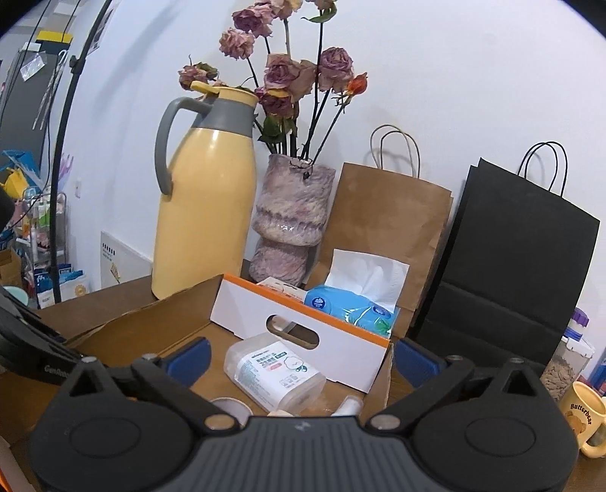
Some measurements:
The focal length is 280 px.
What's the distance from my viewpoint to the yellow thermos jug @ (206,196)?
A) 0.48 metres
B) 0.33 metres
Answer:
B
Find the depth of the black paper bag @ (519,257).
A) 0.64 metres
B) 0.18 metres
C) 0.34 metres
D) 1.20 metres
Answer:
C
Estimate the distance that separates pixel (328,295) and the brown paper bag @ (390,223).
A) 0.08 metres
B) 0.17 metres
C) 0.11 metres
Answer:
B
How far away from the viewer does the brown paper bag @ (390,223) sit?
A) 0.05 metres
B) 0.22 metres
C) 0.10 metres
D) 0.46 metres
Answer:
D
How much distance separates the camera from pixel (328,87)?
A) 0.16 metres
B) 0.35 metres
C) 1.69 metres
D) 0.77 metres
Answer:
B
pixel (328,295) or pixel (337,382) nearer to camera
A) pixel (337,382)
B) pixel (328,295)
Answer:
A
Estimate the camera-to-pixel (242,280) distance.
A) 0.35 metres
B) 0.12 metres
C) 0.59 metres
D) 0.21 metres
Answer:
A
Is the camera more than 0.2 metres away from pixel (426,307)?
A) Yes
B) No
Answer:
A
